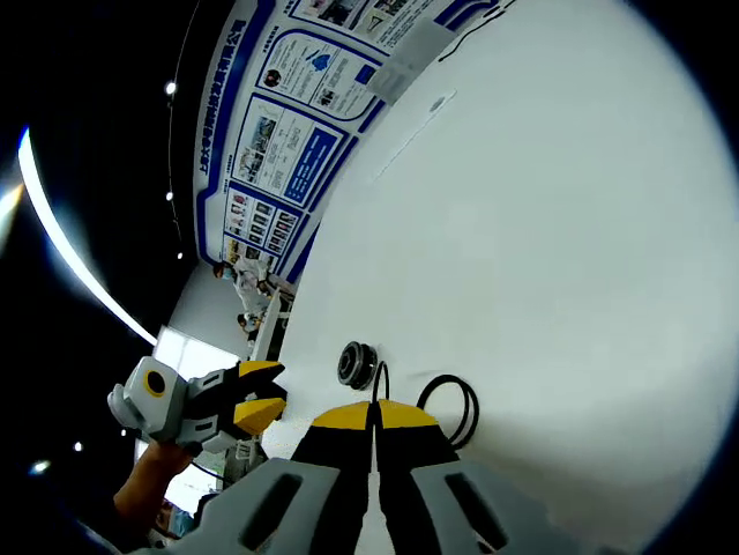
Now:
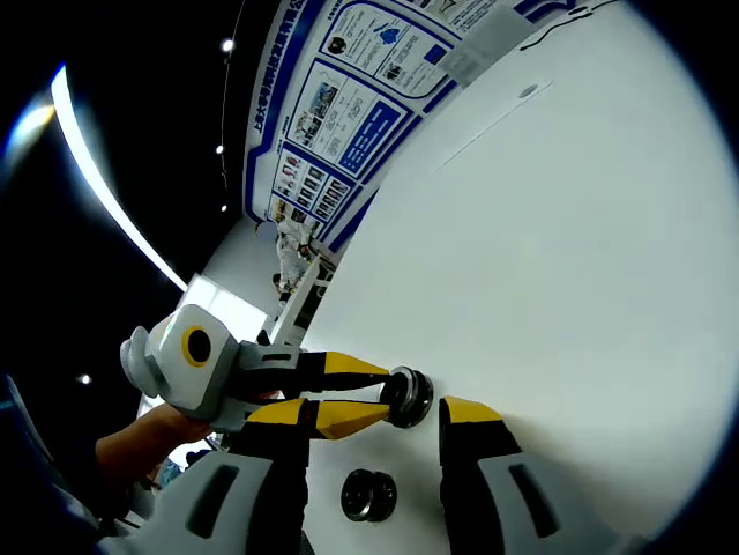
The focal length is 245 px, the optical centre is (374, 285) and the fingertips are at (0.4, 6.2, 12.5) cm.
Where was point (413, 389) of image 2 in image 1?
[359, 356]
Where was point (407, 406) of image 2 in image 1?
[357, 369]
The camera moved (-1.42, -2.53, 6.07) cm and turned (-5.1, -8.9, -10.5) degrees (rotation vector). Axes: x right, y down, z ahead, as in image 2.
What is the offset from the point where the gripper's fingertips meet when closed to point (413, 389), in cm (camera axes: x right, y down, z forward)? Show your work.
Same point in image 1: (359, 356)
Lens distortion: too large to triangulate
Depth ≈ 14.4 cm
Right of the camera ≈ 2.5 cm
Down from the camera ≈ 6.6 cm
Offset = (right, down, depth) - fingertips = (2.5, 6.6, 14.4) - (0.4, 6.2, 12.5) = (2.1, 0.4, 1.9) cm
Is that point where the fingertips would close? no
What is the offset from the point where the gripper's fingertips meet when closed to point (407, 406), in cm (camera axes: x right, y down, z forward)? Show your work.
Same point in image 1: (357, 369)
Lens distortion: too large to triangulate
Depth ≈ 14.1 cm
Right of the camera ≈ 2.1 cm
Down from the camera ≈ 7.6 cm
Offset = (right, down, depth) - fingertips = (2.1, 7.6, 14.1) - (0.4, 6.2, 12.5) = (1.7, 1.4, 1.6) cm
Is that point where the fingertips would close? no
